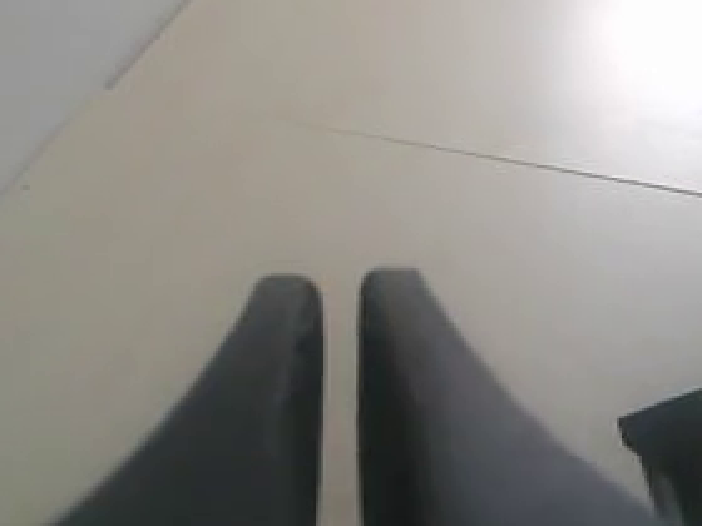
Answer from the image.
| the surface at [43, 113]-the surface at [38, 514] closer to camera | the surface at [38, 514] |
| the surface at [585, 442]-the surface at [194, 81] closer to camera | the surface at [585, 442] |
| the surface at [462, 494]-the surface at [663, 269] closer to camera | the surface at [462, 494] |
| the surface at [600, 134] distance from viewpoint | 27 inches |
| spatial distance the surface at [38, 514] to the surface at [43, 113] | 9 inches |
| real distance the surface at [600, 134] to the surface at [194, 81] | 9 inches |
| d(the surface at [462, 494], the surface at [663, 269]) | 21 inches |
